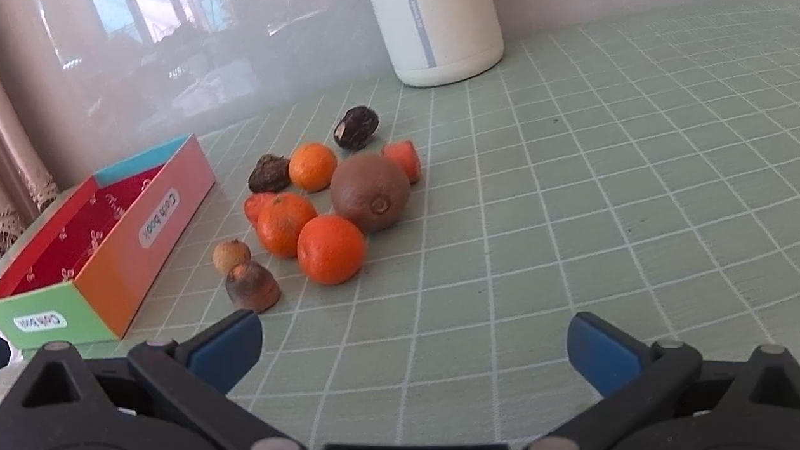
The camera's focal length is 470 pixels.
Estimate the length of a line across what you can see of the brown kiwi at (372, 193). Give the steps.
Real span ≈ 5.1 cm
Endpoints: (336, 168), (403, 214)
Apparent span = √((403 - 336)² + (214 - 168)²) = 81 px
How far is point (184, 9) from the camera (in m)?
0.560
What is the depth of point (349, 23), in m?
0.562
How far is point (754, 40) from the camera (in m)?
0.359
